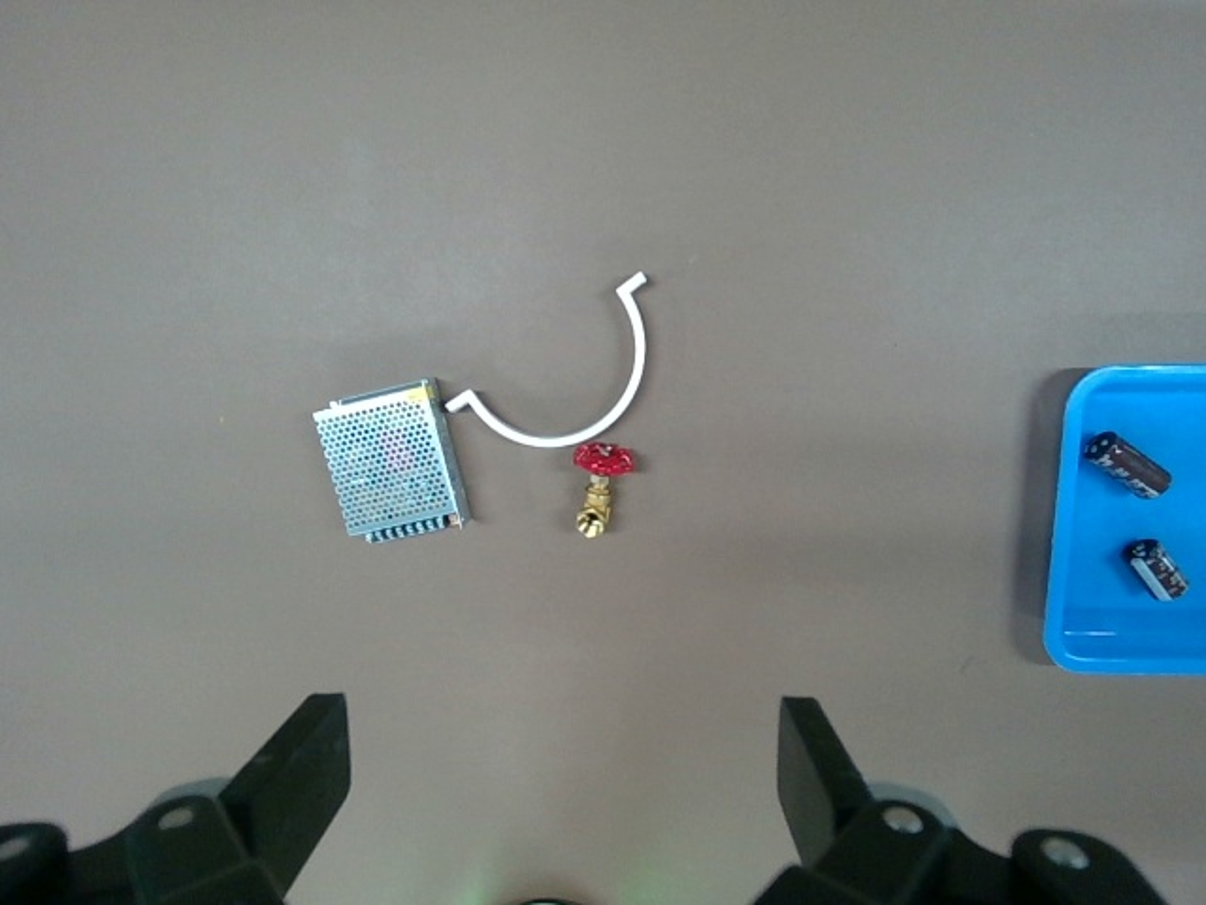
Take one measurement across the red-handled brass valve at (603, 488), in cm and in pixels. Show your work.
Physical size: about 7.4 cm
Edges: (603, 444), (603, 532)
Apparent size = 532 - 444 = 88 px
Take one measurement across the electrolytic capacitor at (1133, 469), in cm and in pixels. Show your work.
Physical size: about 7.0 cm
Edges: (1091, 438), (1162, 491)
Apparent size = sqrt((1162 - 1091)^2 + (491 - 438)^2) = 89 px
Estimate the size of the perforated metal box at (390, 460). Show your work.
Physical size: about 12.2 cm
Edges: (373, 393), (410, 533)
Apparent size = sqrt((410 - 373)^2 + (533 - 393)^2) = 145 px
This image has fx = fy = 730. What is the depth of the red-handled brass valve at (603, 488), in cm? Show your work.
Distance = focal length * physical size / apparent size = 730 * 7.4 / 88 = 61.4 cm
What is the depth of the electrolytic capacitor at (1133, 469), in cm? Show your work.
Distance = focal length * physical size / apparent size = 730 * 7.0 / 89 = 57.4 cm
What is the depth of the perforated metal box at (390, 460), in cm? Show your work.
Distance = focal length * physical size / apparent size = 730 * 12.2 / 145 = 61.4 cm
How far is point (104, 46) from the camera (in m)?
0.597
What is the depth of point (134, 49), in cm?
59.7
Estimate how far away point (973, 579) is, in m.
0.644
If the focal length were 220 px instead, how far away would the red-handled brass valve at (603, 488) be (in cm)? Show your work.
Distance = focal length * physical size / apparent size = 220 * 7.4 / 88 = 18.5 cm
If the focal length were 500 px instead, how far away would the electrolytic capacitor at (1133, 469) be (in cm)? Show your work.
Distance = focal length * physical size / apparent size = 500 * 7.0 / 89 = 39.3 cm
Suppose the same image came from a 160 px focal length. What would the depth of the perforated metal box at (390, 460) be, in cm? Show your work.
Distance = focal length * physical size / apparent size = 160 * 12.2 / 145 = 13.5 cm
